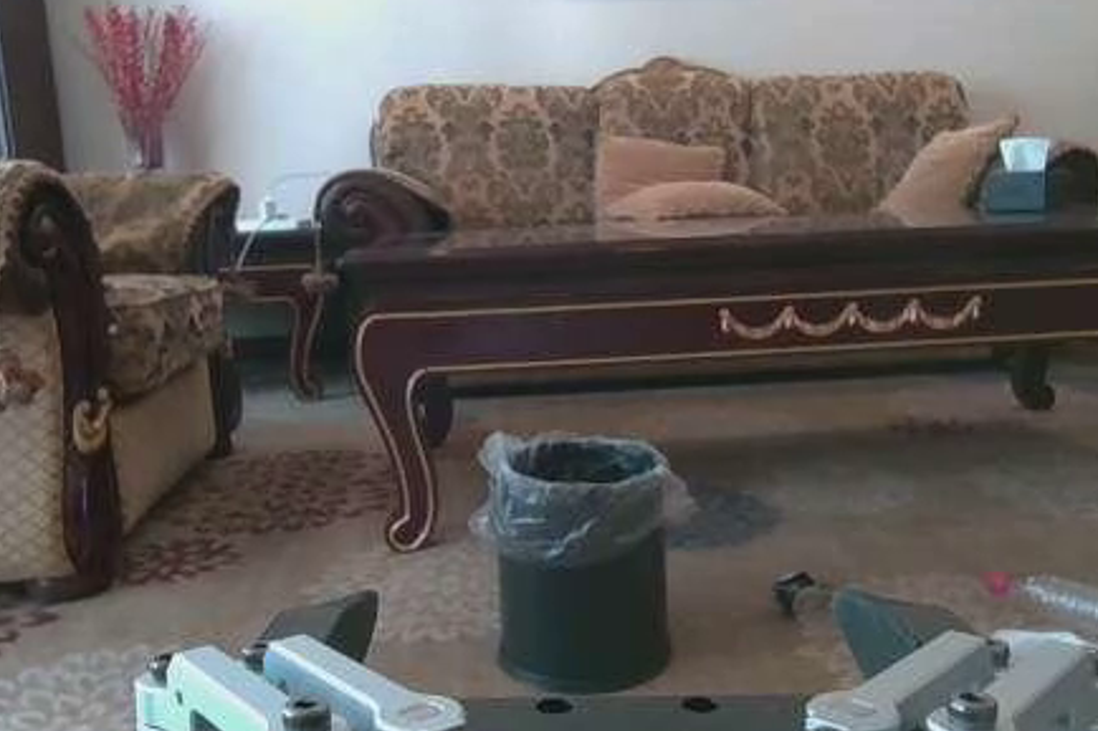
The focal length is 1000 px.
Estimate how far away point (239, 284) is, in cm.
258.5
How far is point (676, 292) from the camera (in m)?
1.660
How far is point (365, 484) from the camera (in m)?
2.118
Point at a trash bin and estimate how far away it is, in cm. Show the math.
Pixel: (575, 519)
Opposite edges: (499, 562), (664, 562)
Size in the image = 664 - 499 = 165 px
Physical size ≈ 20.2 cm
Distance = focal length · physical size / size in the image = 1000 · 20.2 / 165 = 122.4 cm
